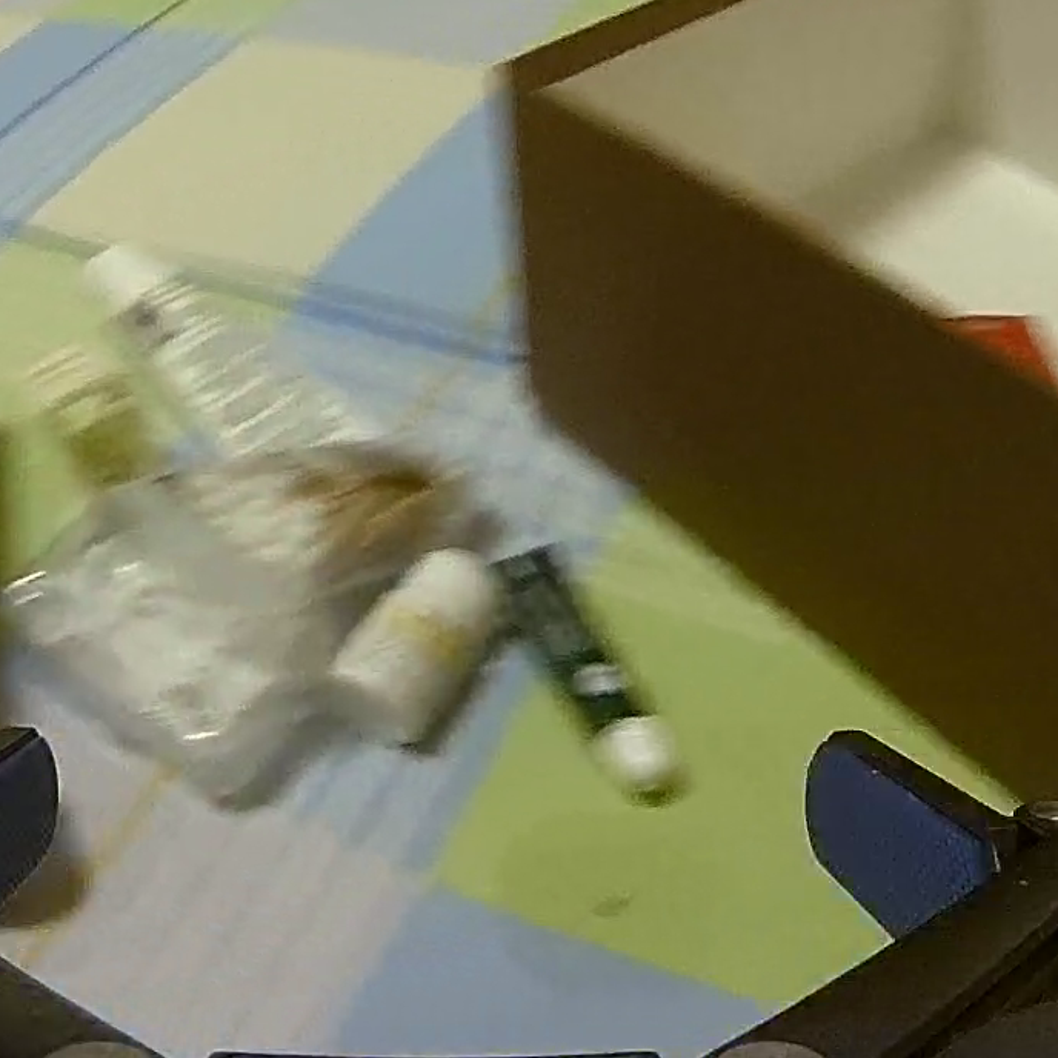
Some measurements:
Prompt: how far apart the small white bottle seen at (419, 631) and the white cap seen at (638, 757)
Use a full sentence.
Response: A straight line from the small white bottle seen at (419, 631) to the white cap seen at (638, 757) would be 6.1 cm long.

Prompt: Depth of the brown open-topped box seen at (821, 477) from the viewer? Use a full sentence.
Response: From the viewpoint of this photo, the brown open-topped box seen at (821, 477) is 25.0 cm away.

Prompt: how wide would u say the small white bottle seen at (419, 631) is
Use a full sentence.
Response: For the small white bottle seen at (419, 631), the width is 3.1 cm.

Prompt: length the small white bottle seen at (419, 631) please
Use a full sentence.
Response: The physical length of the small white bottle seen at (419, 631) comes to roughly 5.4 cm.

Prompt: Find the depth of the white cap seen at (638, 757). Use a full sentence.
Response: From the lens, the white cap seen at (638, 757) is about 25.8 cm away.

